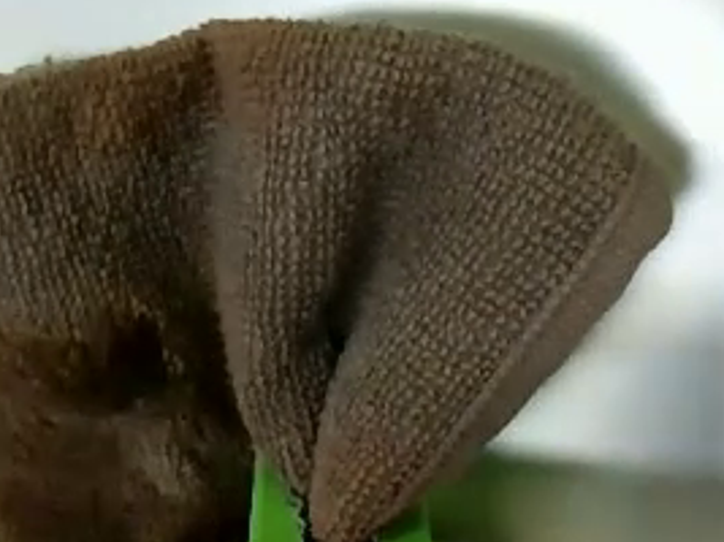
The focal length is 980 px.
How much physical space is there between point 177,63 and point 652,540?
10.1 cm

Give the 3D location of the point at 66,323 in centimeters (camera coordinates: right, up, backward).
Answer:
(-4.1, -0.8, -13.4)

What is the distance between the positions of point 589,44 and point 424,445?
0.204 feet

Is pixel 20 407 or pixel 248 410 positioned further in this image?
pixel 20 407

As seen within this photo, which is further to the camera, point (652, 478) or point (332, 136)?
point (652, 478)

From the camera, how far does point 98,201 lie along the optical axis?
0.132 meters

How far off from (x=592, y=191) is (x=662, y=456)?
53mm

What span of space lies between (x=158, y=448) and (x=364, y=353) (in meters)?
0.043

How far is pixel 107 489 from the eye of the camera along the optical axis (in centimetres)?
14.7

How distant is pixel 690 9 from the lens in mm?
128

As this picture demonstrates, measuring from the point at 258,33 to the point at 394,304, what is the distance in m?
0.039

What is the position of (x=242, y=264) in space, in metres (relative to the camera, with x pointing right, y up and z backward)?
(-0.015, 0.001, -0.122)

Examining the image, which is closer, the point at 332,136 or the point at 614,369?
the point at 332,136

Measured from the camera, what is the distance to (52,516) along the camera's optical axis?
152 mm

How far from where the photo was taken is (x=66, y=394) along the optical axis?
0.468ft

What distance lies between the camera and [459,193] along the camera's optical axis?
0.115 metres

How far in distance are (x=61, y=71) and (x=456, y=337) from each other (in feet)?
0.222

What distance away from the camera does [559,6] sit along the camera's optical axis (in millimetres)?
137

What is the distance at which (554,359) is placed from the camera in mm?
119

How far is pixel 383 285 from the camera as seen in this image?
117mm

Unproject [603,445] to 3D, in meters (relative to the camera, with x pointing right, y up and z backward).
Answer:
(0.037, -0.027, -0.148)
